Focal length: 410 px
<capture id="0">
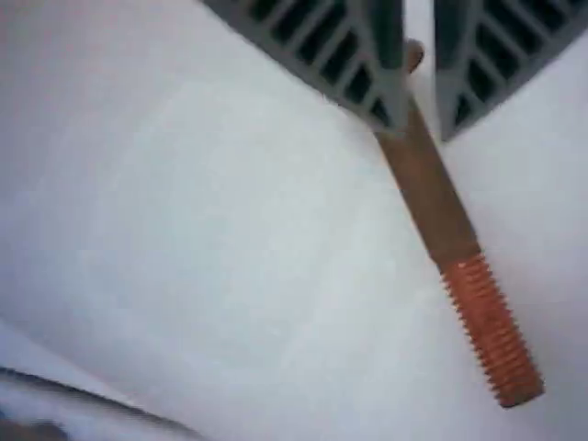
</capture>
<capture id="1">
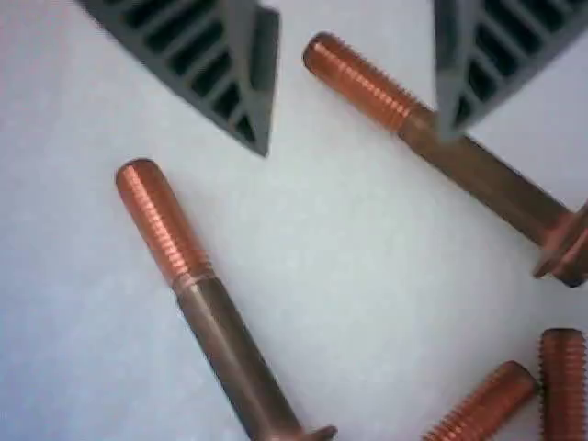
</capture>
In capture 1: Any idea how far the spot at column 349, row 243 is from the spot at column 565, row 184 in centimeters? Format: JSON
{"result_cm": 10.0}
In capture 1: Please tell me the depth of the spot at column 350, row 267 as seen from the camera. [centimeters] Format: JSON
{"result_cm": 20.0}
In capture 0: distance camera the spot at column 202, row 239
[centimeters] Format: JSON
{"result_cm": 18.9}
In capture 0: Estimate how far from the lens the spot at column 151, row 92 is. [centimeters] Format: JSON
{"result_cm": 18.3}
